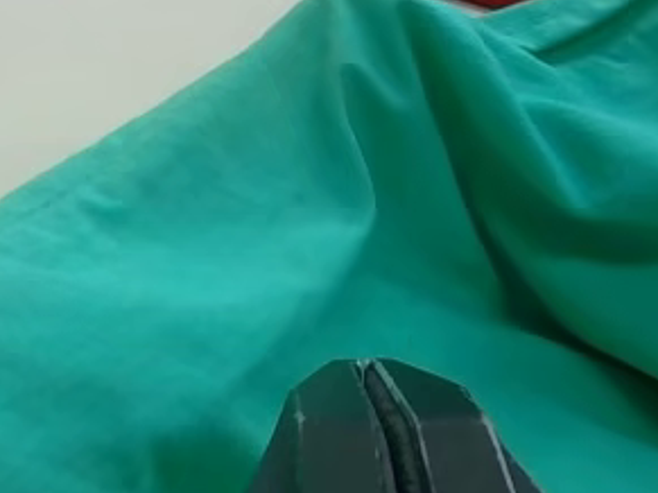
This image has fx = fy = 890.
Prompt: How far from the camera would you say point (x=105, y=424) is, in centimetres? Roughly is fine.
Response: About 10cm from the camera.

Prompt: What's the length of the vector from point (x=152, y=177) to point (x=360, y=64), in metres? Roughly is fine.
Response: Roughly 0.05m in a straight line.

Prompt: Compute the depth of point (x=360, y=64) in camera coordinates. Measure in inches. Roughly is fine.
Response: Its depth is about 6in.

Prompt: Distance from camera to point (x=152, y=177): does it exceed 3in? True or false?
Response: True.

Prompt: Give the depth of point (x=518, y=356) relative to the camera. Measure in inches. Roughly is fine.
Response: Close to 6in.

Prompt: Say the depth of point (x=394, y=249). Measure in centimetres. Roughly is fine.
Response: Roughly 16cm from the viewpoint.

